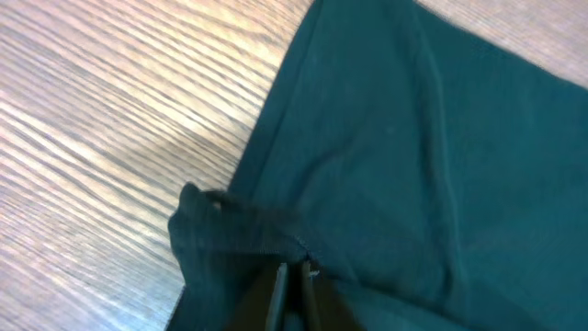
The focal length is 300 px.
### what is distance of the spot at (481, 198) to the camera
0.201 meters.

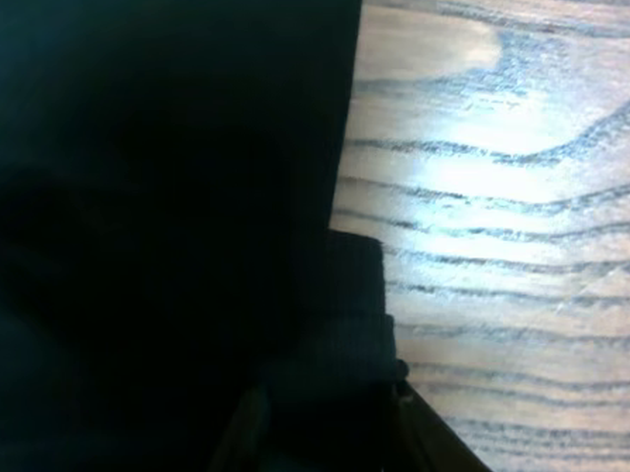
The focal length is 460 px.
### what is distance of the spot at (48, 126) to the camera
0.096 meters.

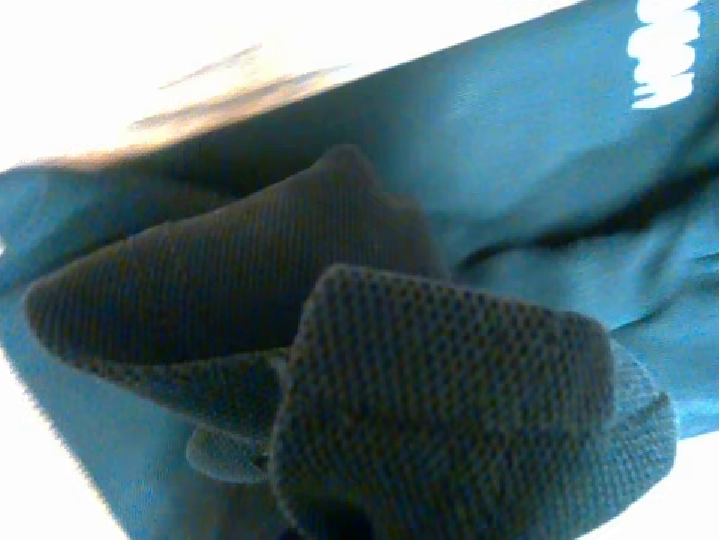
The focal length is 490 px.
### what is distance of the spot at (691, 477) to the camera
0.213 meters.

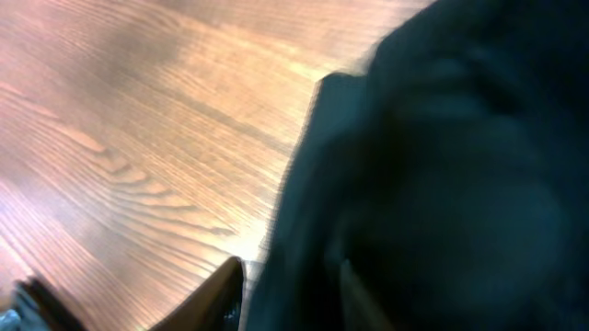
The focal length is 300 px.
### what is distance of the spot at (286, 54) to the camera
0.241 meters.

